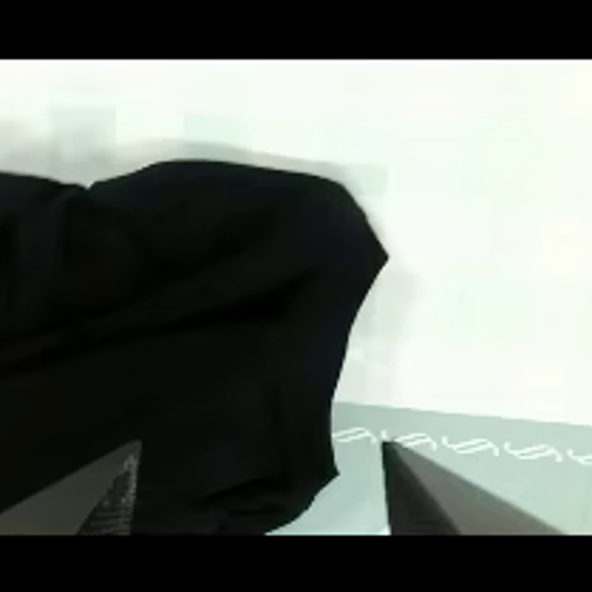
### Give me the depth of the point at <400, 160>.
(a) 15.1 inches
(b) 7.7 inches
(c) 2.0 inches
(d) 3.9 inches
a

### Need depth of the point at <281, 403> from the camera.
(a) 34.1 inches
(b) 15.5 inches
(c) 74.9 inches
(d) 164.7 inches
b

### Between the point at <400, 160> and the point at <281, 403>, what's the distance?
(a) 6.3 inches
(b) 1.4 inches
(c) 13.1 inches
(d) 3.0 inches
a

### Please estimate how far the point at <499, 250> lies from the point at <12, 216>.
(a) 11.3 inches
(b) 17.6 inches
a

